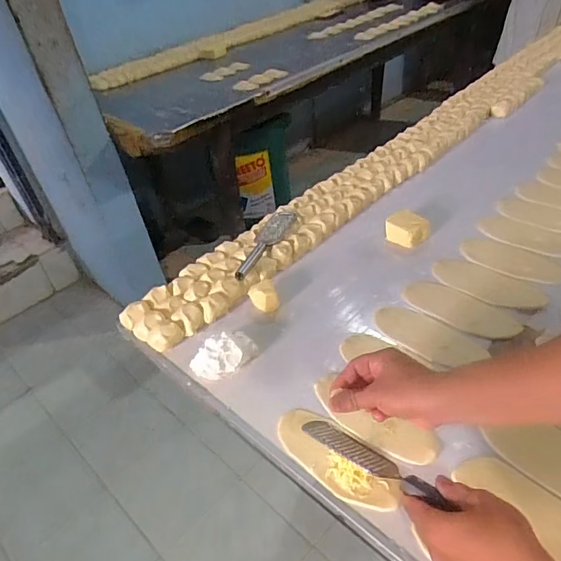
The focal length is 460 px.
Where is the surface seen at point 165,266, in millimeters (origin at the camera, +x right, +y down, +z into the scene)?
(-572, -67, 2297)

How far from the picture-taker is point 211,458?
1482 millimetres

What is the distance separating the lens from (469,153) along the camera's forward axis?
119.2cm

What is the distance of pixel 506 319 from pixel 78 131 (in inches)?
54.28

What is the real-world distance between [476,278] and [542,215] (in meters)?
0.238

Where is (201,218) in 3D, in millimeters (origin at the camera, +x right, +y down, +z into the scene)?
(-407, -319, 2409)

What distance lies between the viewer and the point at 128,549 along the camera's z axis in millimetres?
1320

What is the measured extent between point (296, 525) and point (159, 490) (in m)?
0.467

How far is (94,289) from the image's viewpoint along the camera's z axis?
7.274ft

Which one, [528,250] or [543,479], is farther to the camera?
[528,250]

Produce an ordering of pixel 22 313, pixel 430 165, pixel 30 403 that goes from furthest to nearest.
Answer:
pixel 22 313 → pixel 30 403 → pixel 430 165

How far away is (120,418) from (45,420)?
260 mm

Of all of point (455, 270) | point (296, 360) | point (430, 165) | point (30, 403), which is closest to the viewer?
point (296, 360)

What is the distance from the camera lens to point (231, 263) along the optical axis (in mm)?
865

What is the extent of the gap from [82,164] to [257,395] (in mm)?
1231

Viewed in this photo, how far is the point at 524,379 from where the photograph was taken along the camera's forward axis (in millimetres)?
426

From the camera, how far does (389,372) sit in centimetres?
48.1

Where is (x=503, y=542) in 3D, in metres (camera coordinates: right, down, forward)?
(0.177, 0.208, 0.351)

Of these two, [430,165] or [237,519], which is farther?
[237,519]

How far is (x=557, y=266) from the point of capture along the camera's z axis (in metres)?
0.780

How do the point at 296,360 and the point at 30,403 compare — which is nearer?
the point at 296,360

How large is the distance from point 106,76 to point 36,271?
90.5 centimetres

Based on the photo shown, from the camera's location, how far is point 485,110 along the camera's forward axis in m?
1.304
